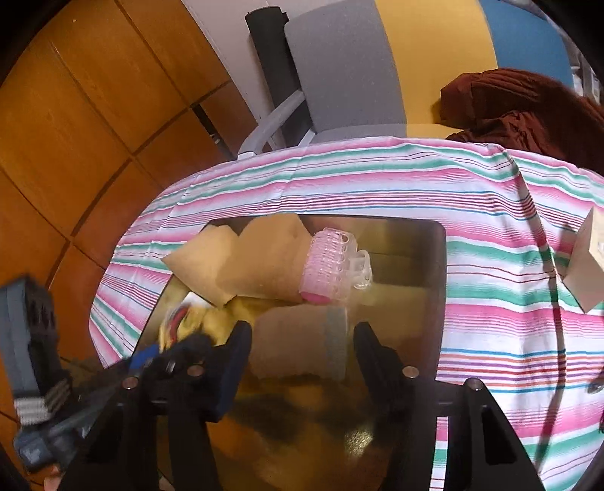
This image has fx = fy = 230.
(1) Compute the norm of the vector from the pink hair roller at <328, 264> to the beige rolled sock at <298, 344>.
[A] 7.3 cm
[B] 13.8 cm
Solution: A
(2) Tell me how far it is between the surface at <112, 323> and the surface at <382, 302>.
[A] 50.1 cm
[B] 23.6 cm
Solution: A
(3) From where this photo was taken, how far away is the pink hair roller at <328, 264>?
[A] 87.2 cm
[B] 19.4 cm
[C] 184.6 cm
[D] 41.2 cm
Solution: B
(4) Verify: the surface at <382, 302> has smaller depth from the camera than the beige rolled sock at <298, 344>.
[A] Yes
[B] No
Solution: B
